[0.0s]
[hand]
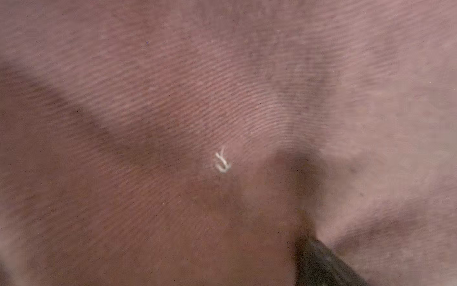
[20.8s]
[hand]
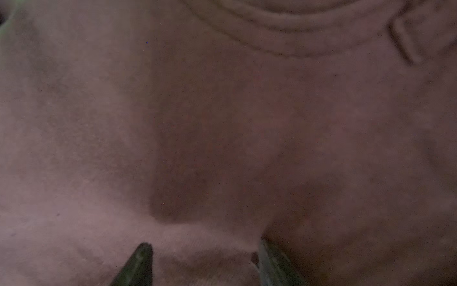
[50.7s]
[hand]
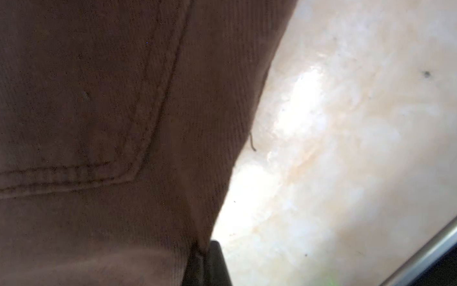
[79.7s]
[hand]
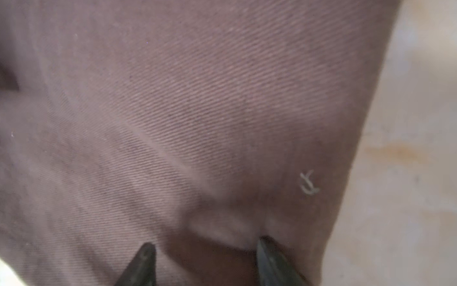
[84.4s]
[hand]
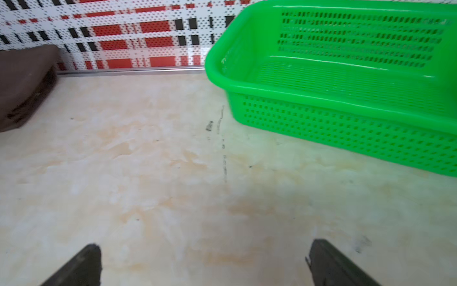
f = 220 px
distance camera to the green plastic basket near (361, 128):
26.6 centimeters
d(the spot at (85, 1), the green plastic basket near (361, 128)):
54.1 centimeters
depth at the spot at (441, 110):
36.9 centimeters
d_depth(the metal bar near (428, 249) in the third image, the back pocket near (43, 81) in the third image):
5.8 centimeters
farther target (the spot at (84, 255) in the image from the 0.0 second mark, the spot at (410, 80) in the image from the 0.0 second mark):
the spot at (410, 80) in the image from the 0.0 second mark
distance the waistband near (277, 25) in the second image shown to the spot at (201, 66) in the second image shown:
3.6 centimeters
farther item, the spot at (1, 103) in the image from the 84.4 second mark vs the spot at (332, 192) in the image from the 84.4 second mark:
the spot at (1, 103) in the image from the 84.4 second mark
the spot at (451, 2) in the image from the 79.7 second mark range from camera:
8.0 centimeters
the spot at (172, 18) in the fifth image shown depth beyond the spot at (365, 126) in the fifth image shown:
18.5 centimeters
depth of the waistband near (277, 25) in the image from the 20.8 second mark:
9.3 centimeters
